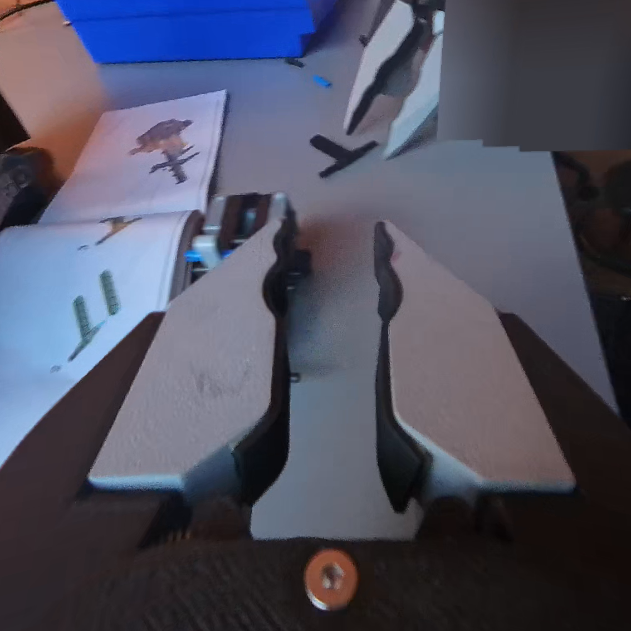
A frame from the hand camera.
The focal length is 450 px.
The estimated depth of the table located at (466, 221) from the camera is 27.9 centimetres.
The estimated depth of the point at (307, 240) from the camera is 29.2 centimetres.
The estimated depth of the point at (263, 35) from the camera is 44.5 centimetres.
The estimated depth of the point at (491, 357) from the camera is 8.4 centimetres.
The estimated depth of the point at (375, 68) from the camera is 31.6 centimetres.
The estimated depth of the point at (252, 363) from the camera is 8.4 centimetres.
